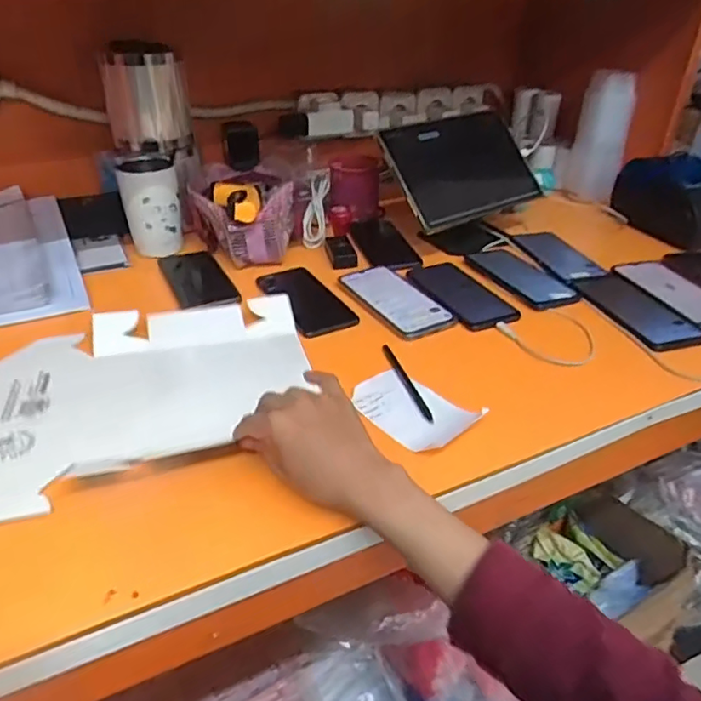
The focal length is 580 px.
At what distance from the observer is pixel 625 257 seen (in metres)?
0.92

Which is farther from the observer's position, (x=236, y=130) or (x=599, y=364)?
(x=236, y=130)

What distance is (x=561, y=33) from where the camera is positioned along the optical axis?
1.06 meters

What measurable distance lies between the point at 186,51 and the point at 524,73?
658mm

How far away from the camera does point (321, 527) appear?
41.3 centimetres

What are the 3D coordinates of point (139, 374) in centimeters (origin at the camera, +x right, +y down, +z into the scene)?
(-21.4, 2.5, 58.9)

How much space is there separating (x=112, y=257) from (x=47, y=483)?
45.4 cm

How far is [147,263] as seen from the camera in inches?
32.71

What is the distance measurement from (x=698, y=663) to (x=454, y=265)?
3.122 ft

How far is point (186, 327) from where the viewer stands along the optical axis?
67.7cm

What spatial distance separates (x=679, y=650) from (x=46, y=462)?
1074 mm

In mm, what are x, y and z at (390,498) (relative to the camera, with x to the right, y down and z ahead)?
(28, 102, 401)

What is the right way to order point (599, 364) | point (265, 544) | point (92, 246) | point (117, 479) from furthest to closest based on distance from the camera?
point (92, 246)
point (599, 364)
point (117, 479)
point (265, 544)

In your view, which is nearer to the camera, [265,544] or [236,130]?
[265,544]

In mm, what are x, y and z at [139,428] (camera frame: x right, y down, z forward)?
(-193, 71, 531)

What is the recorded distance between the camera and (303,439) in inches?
16.50

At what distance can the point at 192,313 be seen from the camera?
2.306 feet

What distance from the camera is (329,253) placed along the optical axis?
0.87 meters

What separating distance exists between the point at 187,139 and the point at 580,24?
72.1 centimetres

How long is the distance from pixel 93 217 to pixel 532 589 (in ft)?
2.69

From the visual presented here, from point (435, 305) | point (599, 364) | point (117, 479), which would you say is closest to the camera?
point (117, 479)

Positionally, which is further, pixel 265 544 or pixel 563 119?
pixel 563 119

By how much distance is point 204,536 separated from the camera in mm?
419
